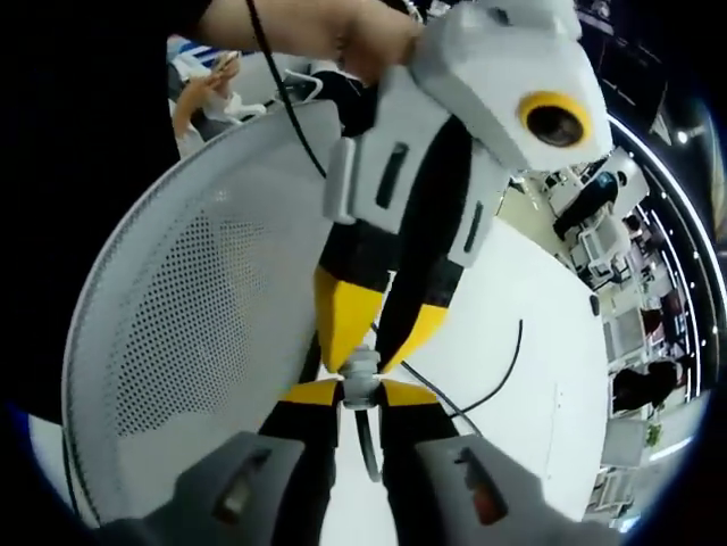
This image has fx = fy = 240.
Along the camera's viewing axis, the spot at column 208, row 195 is 0.130 m out.
distance from the spot at column 432, row 287 to the spot at column 473, row 419 is roughly 0.342 m
Weighing the spot at column 517, row 379 against the spot at column 218, row 274 for camera distance, the nearer is the spot at column 218, row 274.
The 3D distance between the spot at column 517, row 379 and the spot at column 218, row 274 comes to 0.516 m.
Between the spot at column 432, row 287 and the spot at column 509, row 425, the one that comes first in depth is the spot at column 432, row 287.
